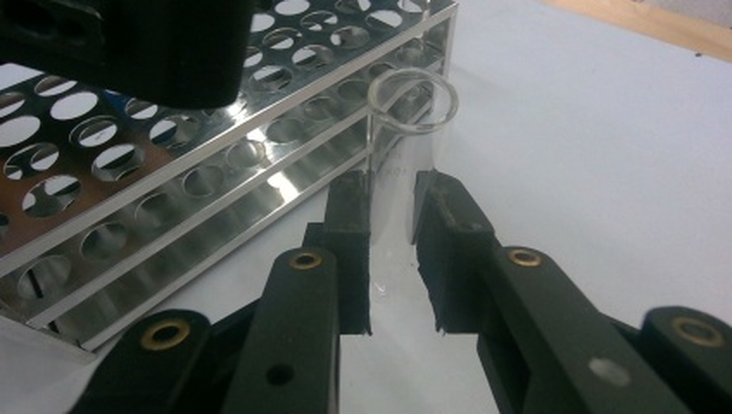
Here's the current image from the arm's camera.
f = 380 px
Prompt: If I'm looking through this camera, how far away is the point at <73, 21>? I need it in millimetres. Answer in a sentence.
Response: It's 58mm away.

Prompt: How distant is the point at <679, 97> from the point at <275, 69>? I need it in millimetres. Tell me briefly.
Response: ~269mm

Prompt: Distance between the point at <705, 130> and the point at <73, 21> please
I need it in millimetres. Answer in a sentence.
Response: I'd say 314mm.

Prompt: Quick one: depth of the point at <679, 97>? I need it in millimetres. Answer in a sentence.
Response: I'd say 254mm.

